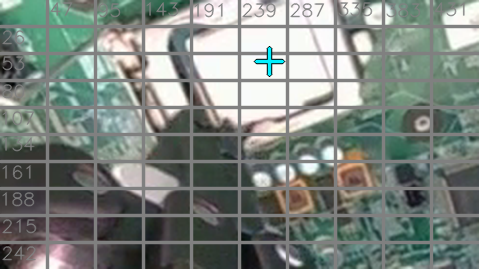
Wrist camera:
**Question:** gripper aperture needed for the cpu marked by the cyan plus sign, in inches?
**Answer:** 1.4 inches

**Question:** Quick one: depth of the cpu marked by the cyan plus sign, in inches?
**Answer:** 8.6 inches

